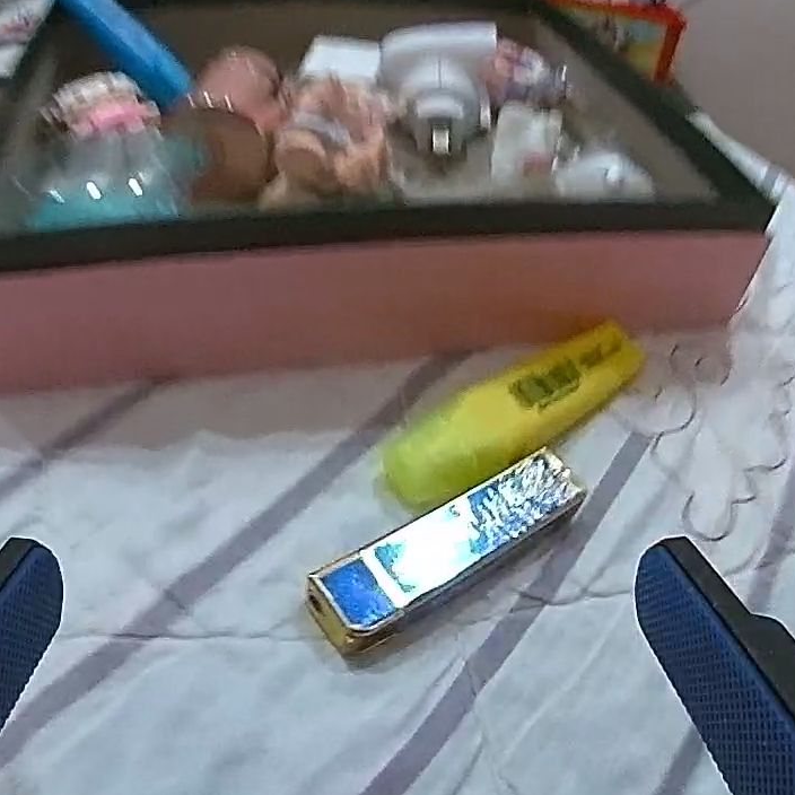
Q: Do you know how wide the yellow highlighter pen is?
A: 26 mm
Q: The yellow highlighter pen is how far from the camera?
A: 199 mm
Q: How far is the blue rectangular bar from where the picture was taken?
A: 309 mm
